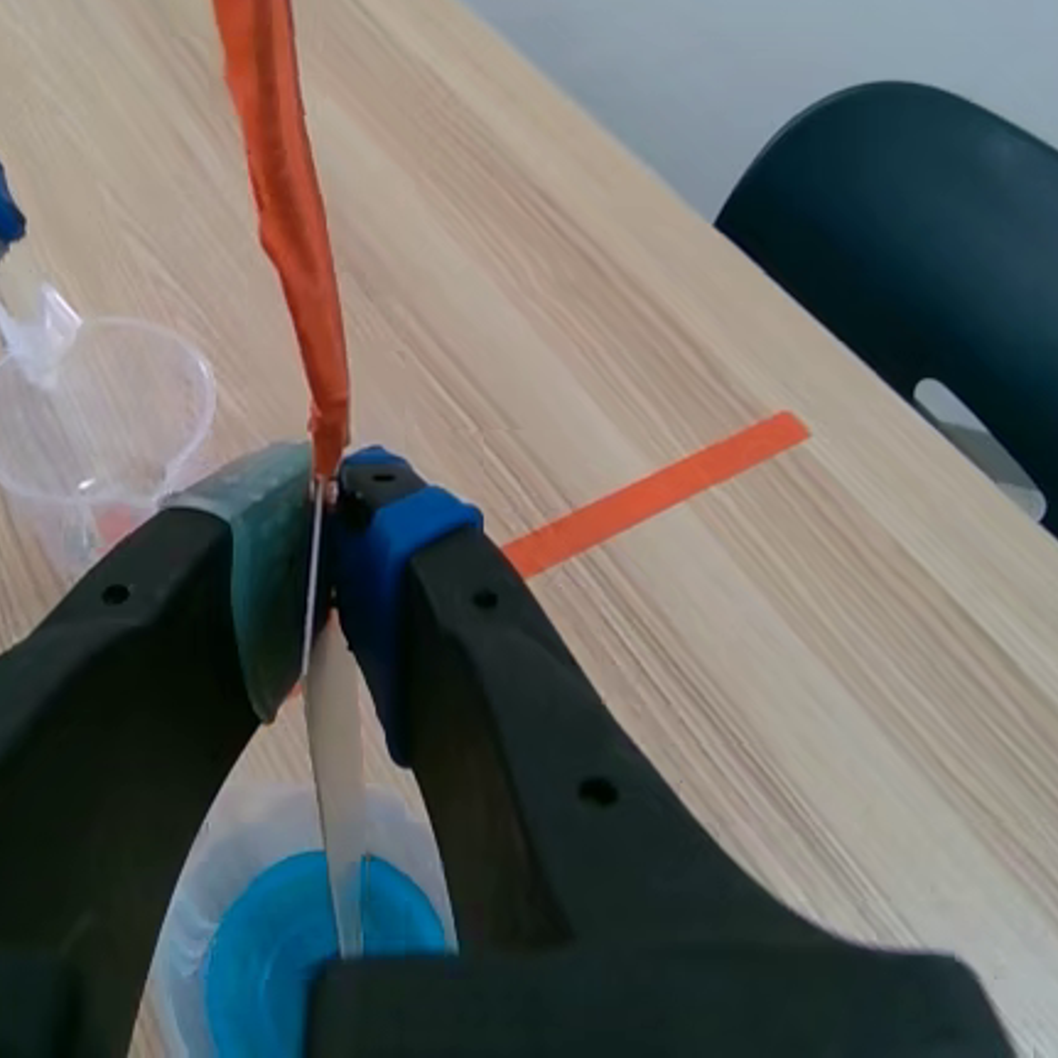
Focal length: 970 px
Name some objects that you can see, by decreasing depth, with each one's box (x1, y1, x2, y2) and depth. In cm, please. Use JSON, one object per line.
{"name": "orange tape strip", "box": [503, 412, 810, 577], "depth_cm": 45.8}
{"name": "clear plastic cup", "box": [150, 783, 454, 1058], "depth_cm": 31.6}

